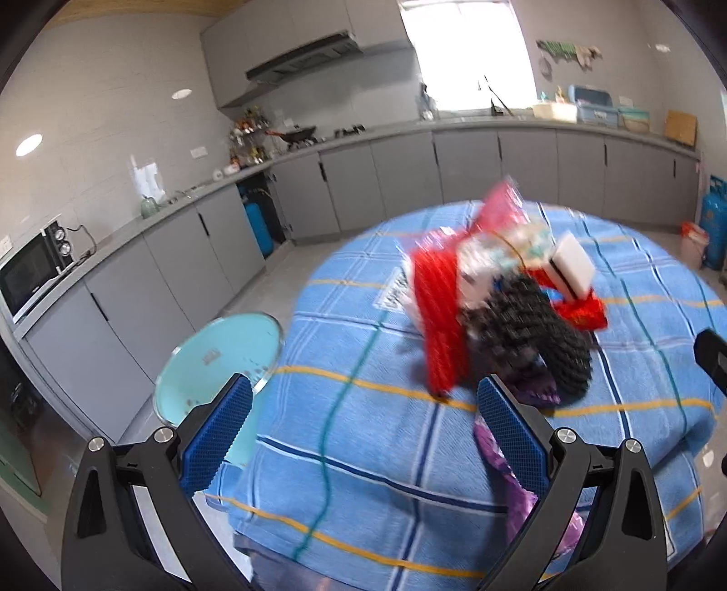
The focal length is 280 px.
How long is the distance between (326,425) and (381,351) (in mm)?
92

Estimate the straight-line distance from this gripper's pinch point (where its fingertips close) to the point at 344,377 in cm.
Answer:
12.0

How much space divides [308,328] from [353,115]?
7.766 ft

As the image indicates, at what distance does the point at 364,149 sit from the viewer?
1.714 metres

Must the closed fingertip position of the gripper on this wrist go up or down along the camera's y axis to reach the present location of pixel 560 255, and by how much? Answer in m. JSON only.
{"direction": "up", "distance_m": 0.075}

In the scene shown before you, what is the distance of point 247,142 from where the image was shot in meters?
2.246

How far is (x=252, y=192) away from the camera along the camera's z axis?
2.002m

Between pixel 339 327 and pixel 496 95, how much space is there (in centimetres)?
210.1

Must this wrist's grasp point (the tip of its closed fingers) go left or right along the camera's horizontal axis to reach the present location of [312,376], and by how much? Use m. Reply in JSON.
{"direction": "left", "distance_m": 0.047}

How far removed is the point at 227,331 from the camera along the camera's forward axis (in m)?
0.428

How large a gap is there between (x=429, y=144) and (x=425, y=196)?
0.370 m

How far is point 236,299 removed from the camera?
1.700 m

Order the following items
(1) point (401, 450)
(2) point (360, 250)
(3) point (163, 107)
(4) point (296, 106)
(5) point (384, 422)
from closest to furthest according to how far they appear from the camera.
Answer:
(1) point (401, 450) < (5) point (384, 422) < (2) point (360, 250) < (3) point (163, 107) < (4) point (296, 106)

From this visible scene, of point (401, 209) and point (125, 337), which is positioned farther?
point (401, 209)

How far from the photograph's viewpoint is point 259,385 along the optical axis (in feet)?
0.936

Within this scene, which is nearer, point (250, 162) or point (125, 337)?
point (125, 337)

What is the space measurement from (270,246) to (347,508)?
7.146 feet

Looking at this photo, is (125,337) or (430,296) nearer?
(430,296)

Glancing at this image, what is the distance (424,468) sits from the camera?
0.159m

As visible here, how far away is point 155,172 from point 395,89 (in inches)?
78.31

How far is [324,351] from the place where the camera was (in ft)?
0.916

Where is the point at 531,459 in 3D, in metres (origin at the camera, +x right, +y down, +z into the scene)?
(0.051, 0.049, 0.064)

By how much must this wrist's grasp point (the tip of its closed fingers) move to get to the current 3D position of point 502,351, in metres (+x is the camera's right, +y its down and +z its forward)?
(0.081, -0.004, 0.018)

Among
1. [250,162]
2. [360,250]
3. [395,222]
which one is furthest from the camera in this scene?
[250,162]

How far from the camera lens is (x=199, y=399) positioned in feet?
1.294

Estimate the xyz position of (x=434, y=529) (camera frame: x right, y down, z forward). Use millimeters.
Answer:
(50, 164, 144)

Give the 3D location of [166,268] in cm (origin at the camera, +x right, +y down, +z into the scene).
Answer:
(-100.3, -15.4, 116.0)
